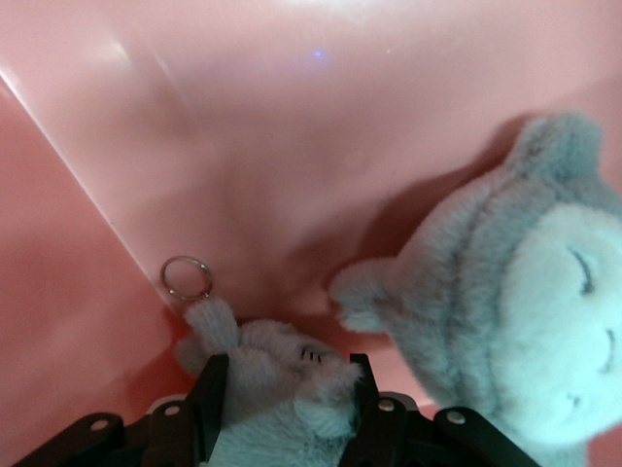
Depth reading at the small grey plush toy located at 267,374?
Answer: 13.7 cm.
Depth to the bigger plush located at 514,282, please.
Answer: 9.9 cm.
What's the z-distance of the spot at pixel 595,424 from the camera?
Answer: 10.2 cm.
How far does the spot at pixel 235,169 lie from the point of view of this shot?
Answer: 14.9 cm.
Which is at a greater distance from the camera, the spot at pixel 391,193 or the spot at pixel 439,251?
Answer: The spot at pixel 391,193.
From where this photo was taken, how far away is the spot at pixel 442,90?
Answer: 13.1 cm.
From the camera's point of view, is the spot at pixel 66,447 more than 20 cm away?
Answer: No.
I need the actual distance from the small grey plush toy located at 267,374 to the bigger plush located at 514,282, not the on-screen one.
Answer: 8.8 cm.
